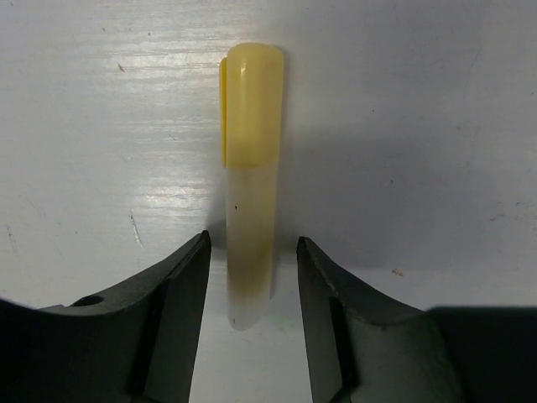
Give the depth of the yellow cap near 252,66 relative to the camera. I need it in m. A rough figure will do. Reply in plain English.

Somewhere near 0.11 m.

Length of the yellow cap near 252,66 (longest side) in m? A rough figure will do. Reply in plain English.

Looks like 0.04 m.

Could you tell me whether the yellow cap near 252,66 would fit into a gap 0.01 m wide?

No.

